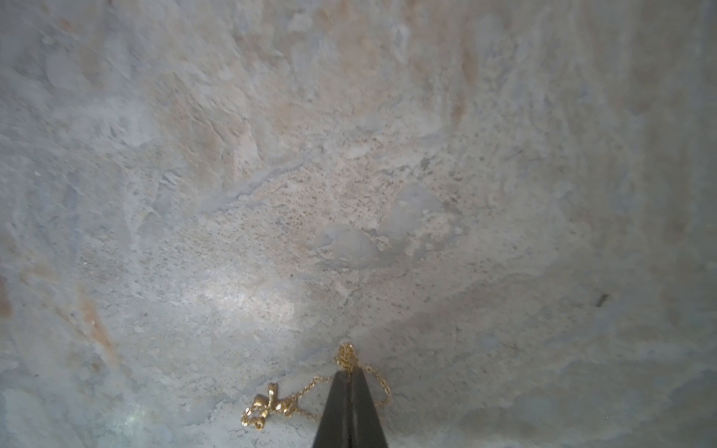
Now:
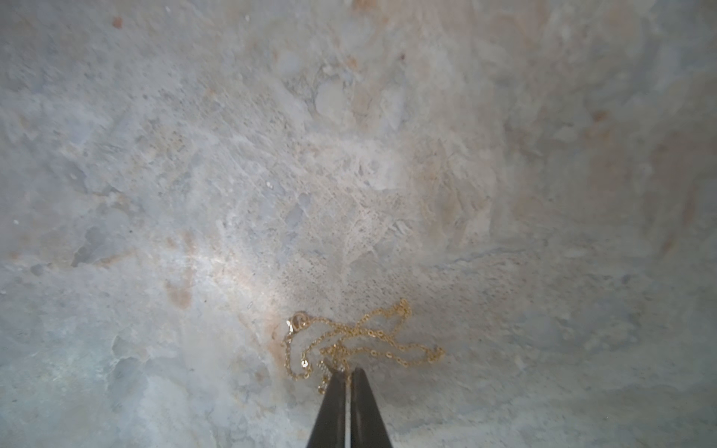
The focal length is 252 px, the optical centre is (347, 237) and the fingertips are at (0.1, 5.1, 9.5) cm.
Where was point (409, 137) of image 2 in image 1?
[145, 81]
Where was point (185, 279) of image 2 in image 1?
[0, 289]
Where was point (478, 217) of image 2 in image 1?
[242, 144]
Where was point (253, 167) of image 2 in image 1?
[17, 160]
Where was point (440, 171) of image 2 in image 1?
[187, 107]
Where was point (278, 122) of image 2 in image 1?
[23, 109]
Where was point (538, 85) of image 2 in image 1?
out of view
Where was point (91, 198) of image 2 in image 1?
out of view
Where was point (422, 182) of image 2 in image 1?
[174, 124]
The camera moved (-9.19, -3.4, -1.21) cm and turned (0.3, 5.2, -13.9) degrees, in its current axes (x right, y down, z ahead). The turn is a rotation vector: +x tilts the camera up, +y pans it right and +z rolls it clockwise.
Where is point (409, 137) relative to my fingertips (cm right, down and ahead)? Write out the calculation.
Match in image 1: (145, 81)
Lens distortion: small
With the camera's turn undone = (145, 81) rotated by (-0.3, -5.2, 13.9) degrees = (154, 21)
Disparity in x = 154 - 409 = -255 px
Pixels from centre = 154 - 347 = -193 px
Depth = (focal length · move right - pixels from centre · move ahead) / disparity = (252 · (-9.19) - (-193) · (-1.21)) / (-255) = (-2315.88 - 233.53) / (-255) = -2549.41 / (-255) = 10.0 cm
Right of the camera ≈ 2.5 cm
Down from the camera ≈ -3.7 cm
From the fingertips = (right, down, depth) - fingertips = (2.5, -3.7, 10.0) - (0.1, 5.1, 9.5) = (2.4, -8.8, 0.5) cm
Would the fingertips close on that exact spot? no
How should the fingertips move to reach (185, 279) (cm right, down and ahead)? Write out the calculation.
Match in image 1: (0, 289)
Lens distortion: small
With the camera's turn undone = (0, 289) rotated by (-0.3, -5.2, 13.9) degrees = (-79, 198)
Disparity in x = -79 - 185 = -264 px
Pixels from centre = -79 - 347 = -426 px
Depth = (focal length · move right - pixels from centre · move ahead) / disparity = (252 · (-9.19) - (-426) · (-1.21)) / (-264) = (-2315.88 - 515.46) / (-264) = -2831.34 / (-264) = 10.7 cm
Right of the camera = (x - centre x) · depth / focal length = (185 - 347) · 10.7 / 252 = -6.9 cm
Down from the camera = (y - centre y) · depth / focal length = (279 - 237) · 10.7 / 252 = 1.8 cm
From the fingertips = (right, down, depth) - fingertips = (-6.9, 1.8, 10.7) - (0.1, 5.1, 9.5) = (-7.0, -3.3, 1.2) cm
Would the fingertips close on that exact spot? no
